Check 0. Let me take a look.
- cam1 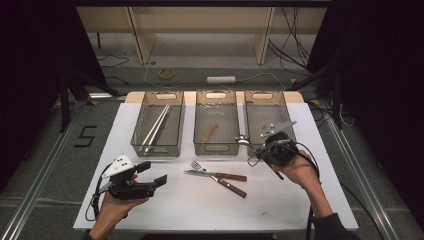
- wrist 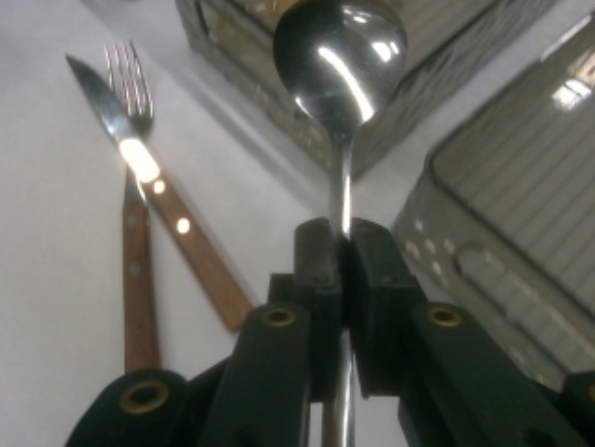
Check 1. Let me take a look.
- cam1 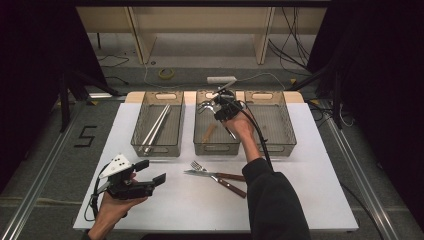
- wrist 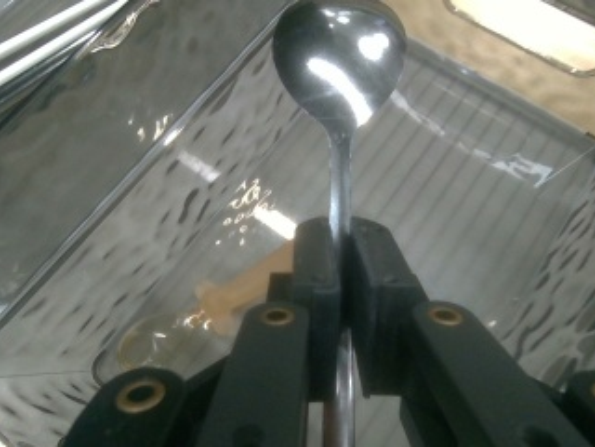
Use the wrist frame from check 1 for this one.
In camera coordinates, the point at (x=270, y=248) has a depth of 208 mm.
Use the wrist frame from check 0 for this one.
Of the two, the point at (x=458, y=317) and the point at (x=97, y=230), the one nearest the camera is the point at (x=458, y=317).
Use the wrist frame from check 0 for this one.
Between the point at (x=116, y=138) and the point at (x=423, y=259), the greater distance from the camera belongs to the point at (x=116, y=138).
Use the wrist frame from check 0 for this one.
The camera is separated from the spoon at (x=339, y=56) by 88 mm.
